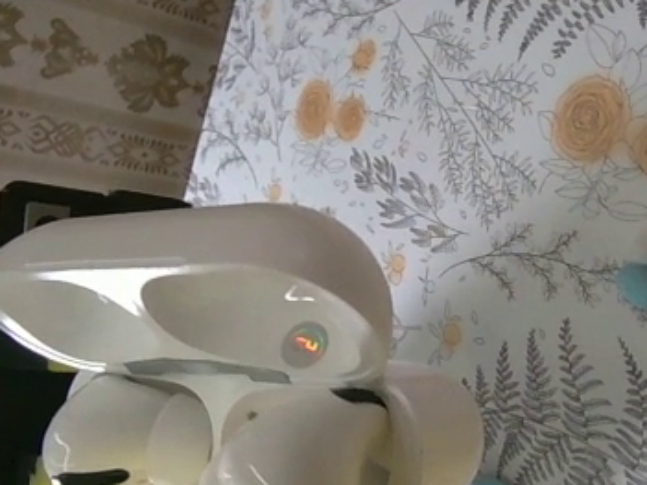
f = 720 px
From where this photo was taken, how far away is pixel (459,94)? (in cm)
38.8 cm.

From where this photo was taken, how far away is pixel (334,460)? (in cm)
8.0 cm.

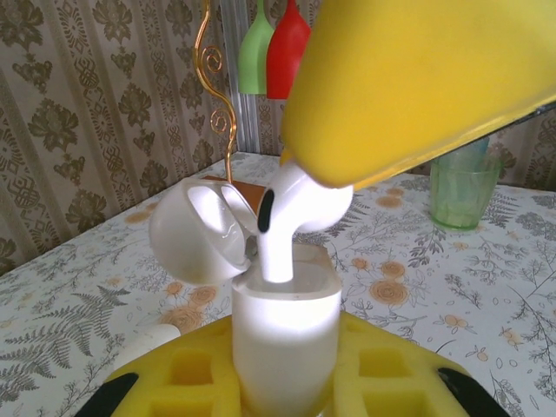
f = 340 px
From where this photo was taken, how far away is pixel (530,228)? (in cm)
45.4 cm.

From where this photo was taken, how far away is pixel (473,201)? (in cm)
42.9 cm.

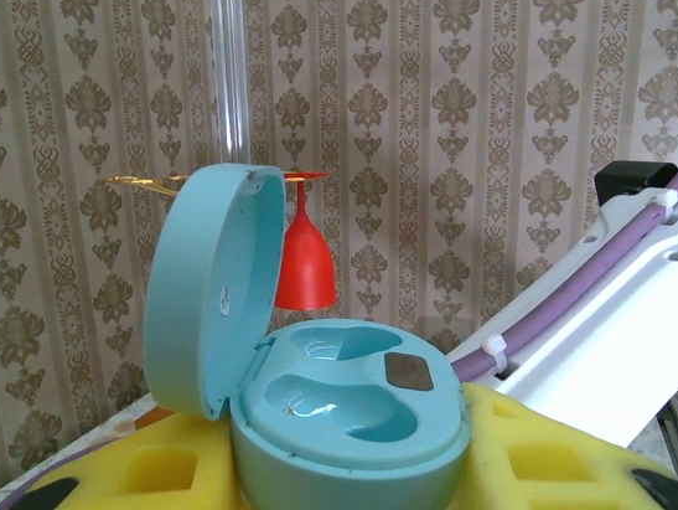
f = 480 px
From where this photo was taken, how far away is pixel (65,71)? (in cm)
60.3 cm.

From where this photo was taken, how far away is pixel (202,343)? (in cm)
6.2 cm.

